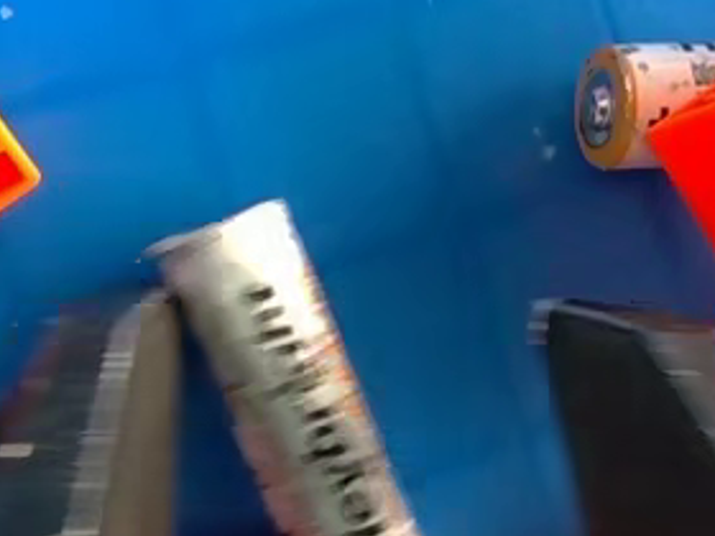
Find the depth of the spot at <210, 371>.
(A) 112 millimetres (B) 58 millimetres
(A)
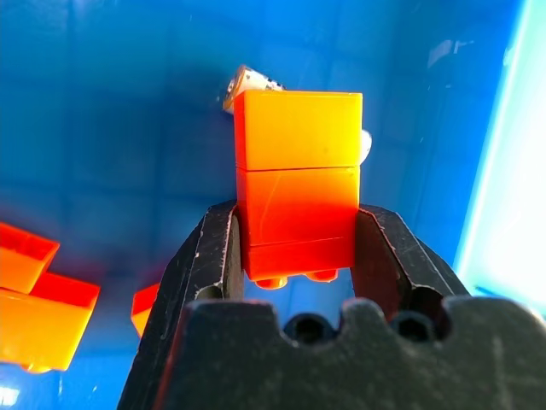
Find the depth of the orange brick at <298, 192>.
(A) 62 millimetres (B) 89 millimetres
(B)
